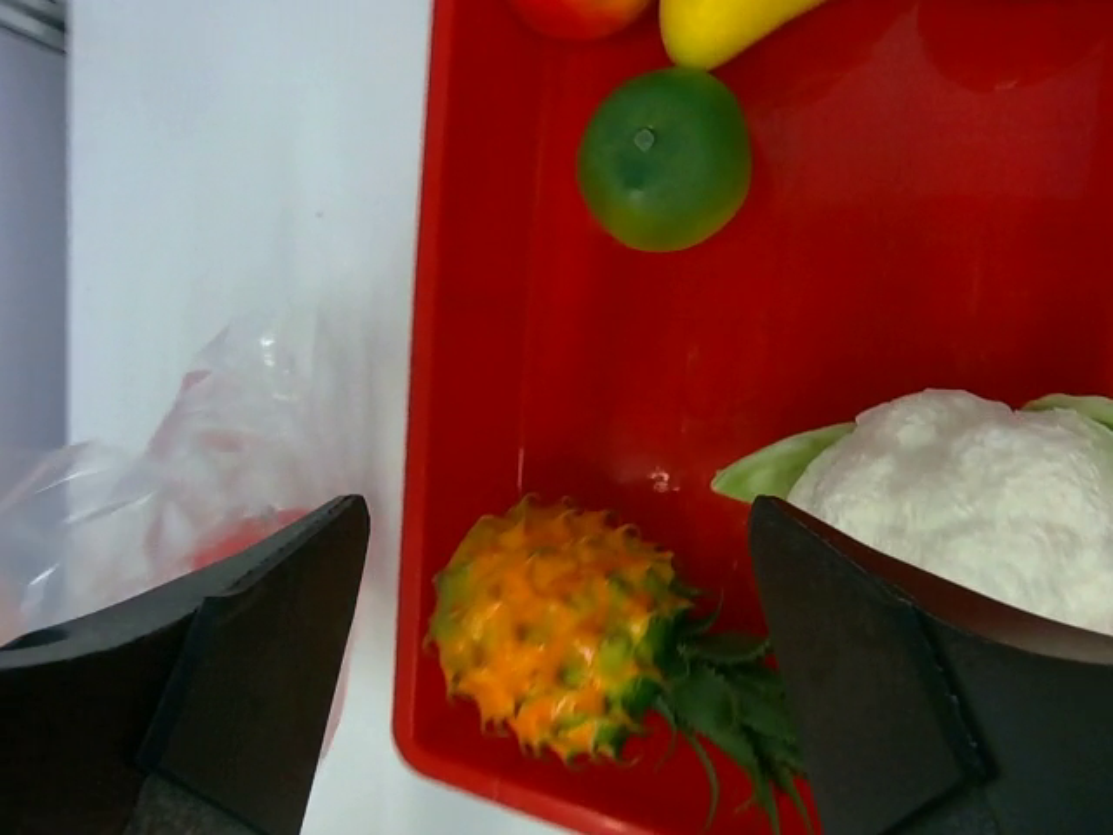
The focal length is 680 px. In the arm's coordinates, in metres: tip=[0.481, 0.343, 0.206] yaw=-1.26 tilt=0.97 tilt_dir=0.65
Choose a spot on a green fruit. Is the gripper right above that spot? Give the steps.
Green fruit: at (663, 164)
Spot straight below the gripper: (714, 476)
Gap right in the image: about -0.015 m
Gap up in the image: about 0.126 m
Image right, in the arm's axes = (cos(yaw), sin(yaw)) = (cos(-1.26), sin(-1.26)) = (0.306, -0.952)
Image up, in the arm's axes = (-sin(yaw), cos(yaw)) = (0.952, 0.306)
Move = gap right * image right + gap up * image up = -0.015 * (0.306, -0.952) + 0.126 * (0.952, 0.306) = (0.115, 0.053) m
New position = tip + move = (0.481, 0.343) + (0.115, 0.053) = (0.596, 0.396) m
Length of the move = sqrt(0.115^2 + 0.053^2) = 0.127 m
Lined up (within 0.02 m)? 0.127 >= 0.02, so no
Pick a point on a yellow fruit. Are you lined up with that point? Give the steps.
Yellow fruit: at (705, 33)
Spot straight below the gripper: (714, 476)
Gap right in the image: about 0.000 m
Gap up in the image: about 0.181 m
Image right, in the arm's axes = (cos(yaw), sin(yaw)) = (cos(-1.26), sin(-1.26)) = (0.306, -0.952)
Image up, in the arm's axes = (-sin(yaw), cos(yaw)) = (0.952, 0.306)
Move = gap right * image right + gap up * image up = 0.000 * (0.306, -0.952) + 0.181 * (0.952, 0.306) = (0.172, 0.055) m
New position = tip + move = (0.481, 0.343) + (0.172, 0.055) = (0.653, 0.398) m
Length of the move = sqrt(0.172^2 + 0.055^2) = 0.181 m
Lined up (within 0.02 m)? 0.181 >= 0.02, so no
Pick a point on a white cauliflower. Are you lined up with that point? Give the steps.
White cauliflower: at (976, 491)
Spot straight below the gripper: (714, 476)
Gap right in the image: about 0.090 m
Gap up in the image: about -0.001 m
Image right, in the arm's axes = (cos(yaw), sin(yaw)) = (cos(-1.26), sin(-1.26)) = (0.306, -0.952)
Image up, in the arm's axes = (-sin(yaw), cos(yaw)) = (0.952, 0.306)
Move = gap right * image right + gap up * image up = 0.090 * (0.306, -0.952) + (-0.001) * (0.952, 0.306) = (0.027, -0.086) m
New position = tip + move = (0.481, 0.343) + (0.027, -0.086) = (0.508, 0.257) m
Length of the move = sqrt(0.027^2 + (-0.086)^2) = 0.090 m
Lined up (within 0.02 m)? 0.090 >= 0.02, so no
